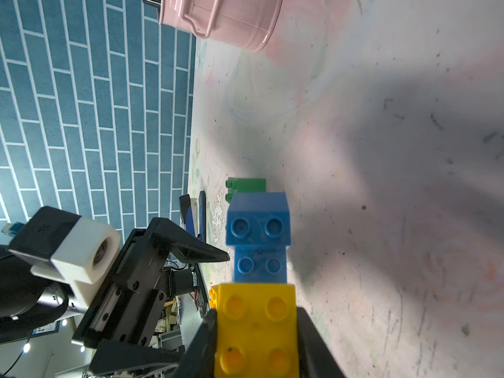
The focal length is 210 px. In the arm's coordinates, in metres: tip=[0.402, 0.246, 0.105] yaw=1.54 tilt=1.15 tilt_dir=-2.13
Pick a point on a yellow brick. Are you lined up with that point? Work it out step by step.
Yellow brick: pixel (256, 327)
Spot straight below the gripper: (382, 281)
Gap right in the image ≈ 0.015 m (measured in the arm's xy plane; from this camera angle, the point appears left of the landing spot)
Gap up in the image ≈ 0.005 m (measured in the arm's xy plane; from this camera angle, the point appears below the landing spot)
Image right, in the arm's axes = (cos(yaw), sin(yaw)) = (cos(1.54), sin(1.54)) = (0.031, 1.000)
Image up, in the arm's axes = (-sin(yaw), cos(yaw)) = (-1.000, 0.031)
Move = gap right × image right + gap up × image up = 0.015 × (0.031, 1.000) + 0.005 × (-1.000, 0.031) = (-0.005, 0.015) m
New position = tip + move = (0.402, 0.246) + (-0.005, 0.015) = (0.397, 0.261) m
Distance to move = √((-0.005)² + 0.015²) = 0.016 m
Lined up (within 0.02 m)? 0.016 < 0.02, so yes
